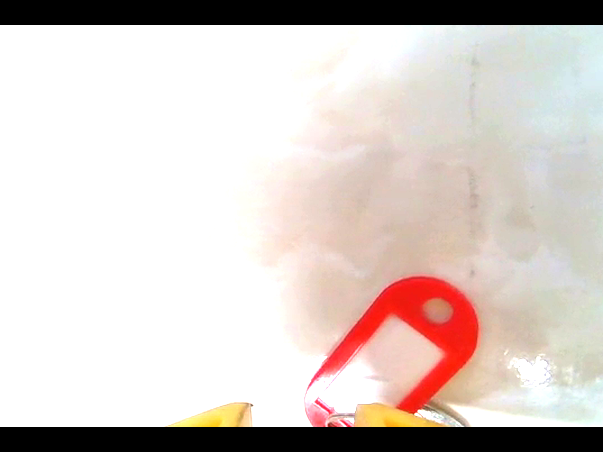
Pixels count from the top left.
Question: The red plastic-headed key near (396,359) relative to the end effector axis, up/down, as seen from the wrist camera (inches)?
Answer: Approximately 0.4 inches up.

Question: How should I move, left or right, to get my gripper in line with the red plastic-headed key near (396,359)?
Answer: It's right for the red plastic-headed key near (396,359).

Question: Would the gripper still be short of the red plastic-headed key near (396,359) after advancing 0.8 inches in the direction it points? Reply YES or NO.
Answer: NO

